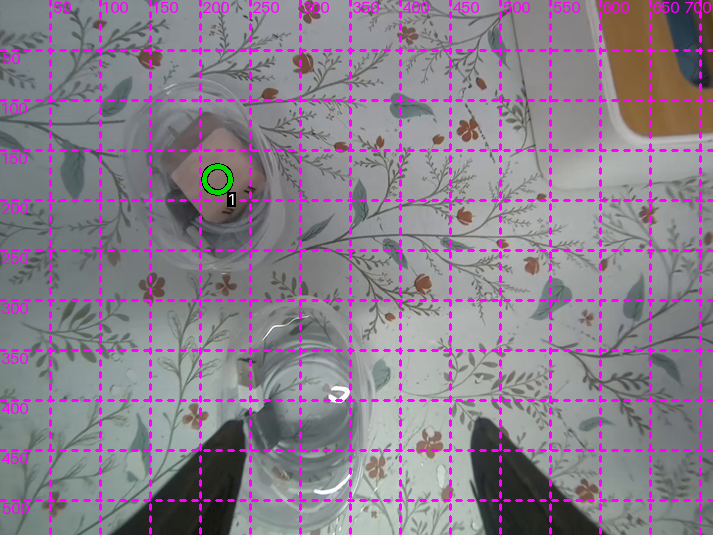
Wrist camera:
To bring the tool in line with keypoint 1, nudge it left.
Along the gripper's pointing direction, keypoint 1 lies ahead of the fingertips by 10.5 centimetres.
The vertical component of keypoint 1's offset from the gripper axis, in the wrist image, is 5.3 centimetres up.
